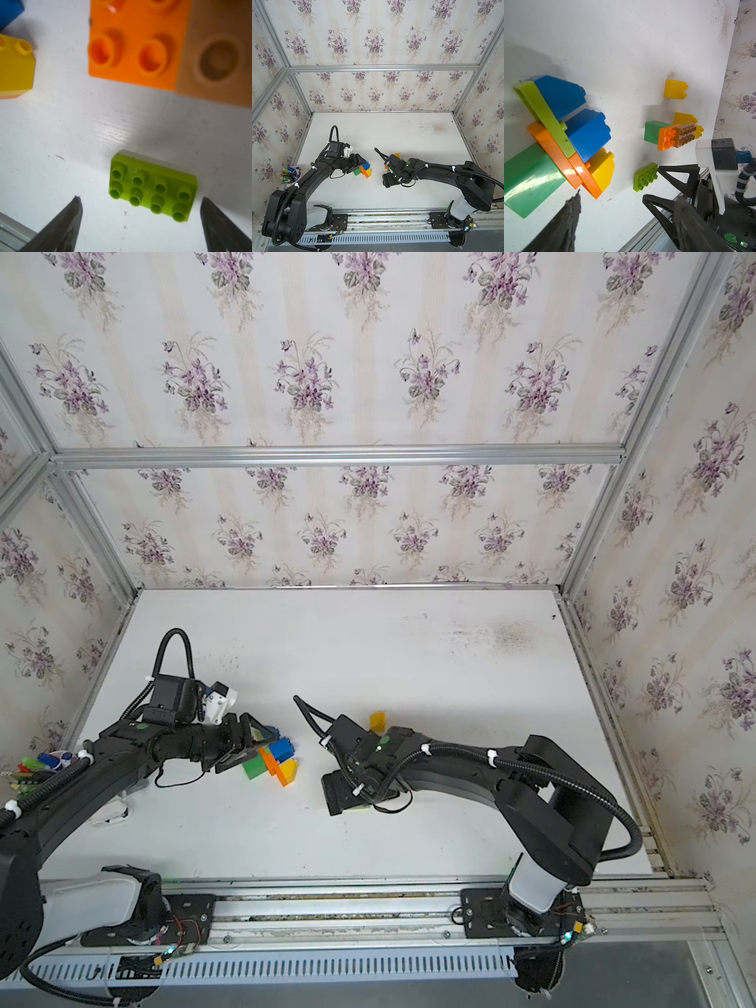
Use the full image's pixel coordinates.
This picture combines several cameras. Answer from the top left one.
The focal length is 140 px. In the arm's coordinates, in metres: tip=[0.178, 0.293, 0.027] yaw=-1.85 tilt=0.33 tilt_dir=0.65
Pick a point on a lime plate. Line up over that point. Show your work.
Lime plate: at (153, 191)
Where the gripper would land: (141, 197)
Gap right in the image ~ 0.008 m
Gap up in the image ~ 0.004 m
Image right, in the arm's axes = (cos(yaw), sin(yaw)) = (cos(-1.85), sin(-1.85)) = (-0.276, -0.961)
Image up, in the arm's axes = (-sin(yaw), cos(yaw)) = (0.961, -0.276)
Move = gap right * image right + gap up * image up = 0.008 * (-0.276, -0.961) + 0.004 * (0.961, -0.276) = (0.002, -0.009) m
New position = tip + move = (0.178, 0.293) + (0.002, -0.009) = (0.180, 0.284) m
Distance to move = sqrt(0.002**2 + (-0.009)**2) = 0.009 m
Already lined up (within 0.02 m)? 0.009 < 0.02, so yes
